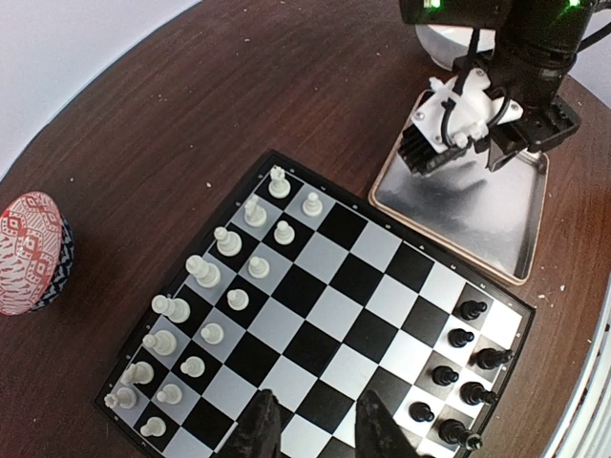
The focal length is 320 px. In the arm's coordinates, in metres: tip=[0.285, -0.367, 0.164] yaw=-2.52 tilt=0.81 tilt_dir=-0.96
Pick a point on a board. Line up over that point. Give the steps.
Board: pixel (353, 314)
Where the gripper would land: (315, 381)
Gap right in the picture ≈ 0.028 m
Gap up in the picture ≈ 0.050 m
Picture right, in the arm's axes = (cos(yaw), sin(yaw)) = (cos(-2.52), sin(-2.52)) = (-0.813, -0.582)
Picture up, in the arm's axes = (-sin(yaw), cos(yaw)) = (0.582, -0.813)
Move = gap right × picture right + gap up × picture up = 0.028 × (-0.813, -0.582) + 0.050 × (0.582, -0.813) = (0.006, -0.057) m
Goal = tip + move = (0.285, -0.367) + (0.006, -0.057) = (0.291, -0.424) m
Distance to move = √(0.006² + (-0.057)²) = 0.057 m
Lined up to begin with (within 0.02 m)? 0.057 ≥ 0.02, so no
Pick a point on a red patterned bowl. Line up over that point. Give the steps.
Red patterned bowl: pixel (34, 243)
Where the gripper would land: (315, 381)
Gap right in the picture ≈ -0.295 m
Gap up in the picture ≈ 0.101 m
Picture right, in the arm's axes = (cos(yaw), sin(yaw)) = (cos(-2.52), sin(-2.52)) = (-0.813, -0.582)
Picture up, in the arm's axes = (-sin(yaw), cos(yaw)) = (0.582, -0.813)
Move = gap right × picture right + gap up × picture up = -0.295 × (-0.813, -0.582) + 0.101 × (0.582, -0.813) = (0.299, 0.090) m
Goal = tip + move = (0.285, -0.367) + (0.299, 0.090) = (0.584, -0.277) m
Distance to move = √(0.299² + 0.090²) = 0.312 m
Lined up to begin with (within 0.02 m)? 0.312 ≥ 0.02, so no
